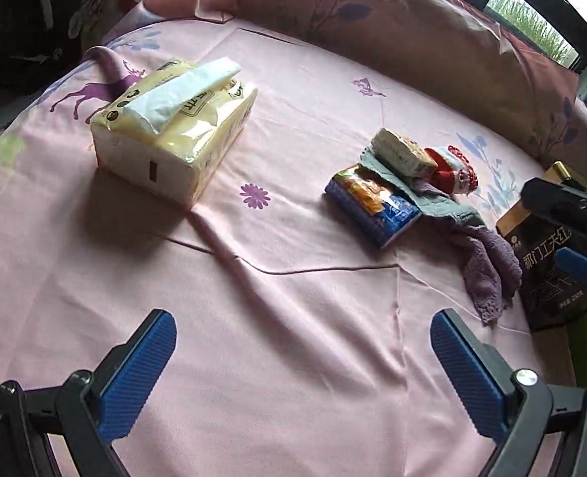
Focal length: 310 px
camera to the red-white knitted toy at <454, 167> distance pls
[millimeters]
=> 300
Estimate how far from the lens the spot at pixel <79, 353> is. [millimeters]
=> 137
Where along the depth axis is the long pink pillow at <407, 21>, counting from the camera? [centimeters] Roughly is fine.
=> 44
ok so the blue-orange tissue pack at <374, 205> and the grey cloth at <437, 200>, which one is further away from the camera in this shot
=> grey cloth
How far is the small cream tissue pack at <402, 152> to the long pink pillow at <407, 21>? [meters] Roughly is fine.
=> 0.37
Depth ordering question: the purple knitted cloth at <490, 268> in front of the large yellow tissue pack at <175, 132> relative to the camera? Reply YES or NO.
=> NO
